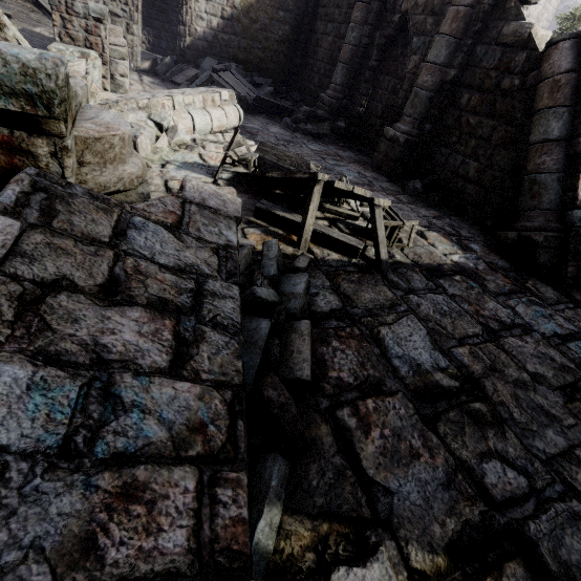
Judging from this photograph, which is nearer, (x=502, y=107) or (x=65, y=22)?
(x=502, y=107)

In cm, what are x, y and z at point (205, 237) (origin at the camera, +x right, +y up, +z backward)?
(-56, 35, -217)

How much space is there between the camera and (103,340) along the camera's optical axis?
1388 millimetres

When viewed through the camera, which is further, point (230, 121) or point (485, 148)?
point (230, 121)

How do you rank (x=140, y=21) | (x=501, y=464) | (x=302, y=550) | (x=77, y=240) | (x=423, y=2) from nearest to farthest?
(x=77, y=240)
(x=302, y=550)
(x=501, y=464)
(x=423, y=2)
(x=140, y=21)

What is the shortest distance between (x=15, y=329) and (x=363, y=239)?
5431 millimetres

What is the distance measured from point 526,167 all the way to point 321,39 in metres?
11.7

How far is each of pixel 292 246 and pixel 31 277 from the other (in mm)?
3960

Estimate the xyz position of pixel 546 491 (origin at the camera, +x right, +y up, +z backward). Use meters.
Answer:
(2.17, -1.70, -3.03)

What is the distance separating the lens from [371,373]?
3517 mm

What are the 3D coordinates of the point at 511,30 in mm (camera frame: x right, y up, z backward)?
(4922, 5817, -7396)

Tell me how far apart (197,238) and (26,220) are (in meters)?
0.88

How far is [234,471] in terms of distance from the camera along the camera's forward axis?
137 cm

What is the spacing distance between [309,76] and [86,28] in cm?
965

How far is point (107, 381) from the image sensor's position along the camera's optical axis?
130cm

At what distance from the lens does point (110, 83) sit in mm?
9635

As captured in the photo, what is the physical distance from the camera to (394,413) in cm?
321

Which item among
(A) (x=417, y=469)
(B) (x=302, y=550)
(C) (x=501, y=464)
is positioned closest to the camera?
(B) (x=302, y=550)

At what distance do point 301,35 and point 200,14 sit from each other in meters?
4.61

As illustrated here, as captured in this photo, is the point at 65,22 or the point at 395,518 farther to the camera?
the point at 65,22

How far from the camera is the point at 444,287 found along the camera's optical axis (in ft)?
17.5

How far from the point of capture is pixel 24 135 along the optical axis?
1839 millimetres

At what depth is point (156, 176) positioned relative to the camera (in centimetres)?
592
